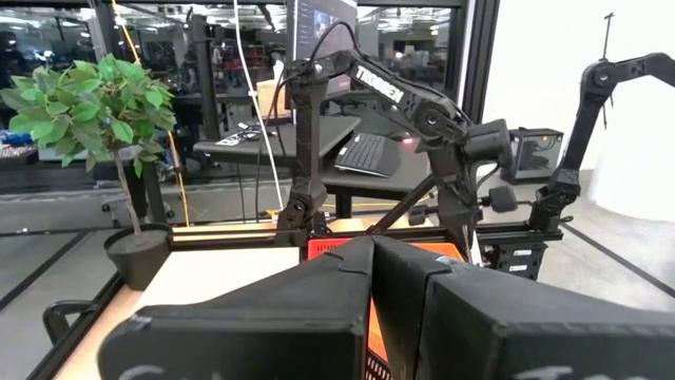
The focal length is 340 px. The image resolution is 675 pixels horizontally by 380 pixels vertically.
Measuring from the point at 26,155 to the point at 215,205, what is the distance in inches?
58.69

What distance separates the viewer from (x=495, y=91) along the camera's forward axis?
3463mm

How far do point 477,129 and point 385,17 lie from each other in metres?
2.924

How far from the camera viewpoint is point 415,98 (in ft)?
1.828

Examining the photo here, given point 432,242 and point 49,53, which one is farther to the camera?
point 49,53

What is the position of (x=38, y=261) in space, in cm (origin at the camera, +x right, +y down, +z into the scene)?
(-189.2, 42.6, 211.5)

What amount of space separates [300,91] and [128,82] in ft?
0.915

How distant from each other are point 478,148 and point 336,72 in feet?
0.910

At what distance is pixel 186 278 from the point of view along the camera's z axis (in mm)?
493

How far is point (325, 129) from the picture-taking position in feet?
4.852

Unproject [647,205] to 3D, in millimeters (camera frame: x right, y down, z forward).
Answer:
(2771, 109, 3052)

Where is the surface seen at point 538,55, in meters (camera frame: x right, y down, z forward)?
(1.948, -1.356, 3.329)

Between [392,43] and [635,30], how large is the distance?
2.129 metres

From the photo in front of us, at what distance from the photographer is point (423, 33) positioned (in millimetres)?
3139

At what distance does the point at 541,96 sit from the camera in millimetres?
3497

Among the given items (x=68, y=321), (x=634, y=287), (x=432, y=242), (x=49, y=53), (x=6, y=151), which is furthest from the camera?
(x=49, y=53)

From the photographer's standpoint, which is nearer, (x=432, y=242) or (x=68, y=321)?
(x=68, y=321)

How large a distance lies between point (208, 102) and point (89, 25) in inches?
103.46

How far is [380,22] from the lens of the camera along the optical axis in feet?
10.113

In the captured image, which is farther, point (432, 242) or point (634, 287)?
point (634, 287)

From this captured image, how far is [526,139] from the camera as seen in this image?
357.8 centimetres

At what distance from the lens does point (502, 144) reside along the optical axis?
20.45 inches

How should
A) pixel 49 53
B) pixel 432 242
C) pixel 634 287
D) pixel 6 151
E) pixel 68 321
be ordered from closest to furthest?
pixel 68 321
pixel 432 242
pixel 6 151
pixel 634 287
pixel 49 53
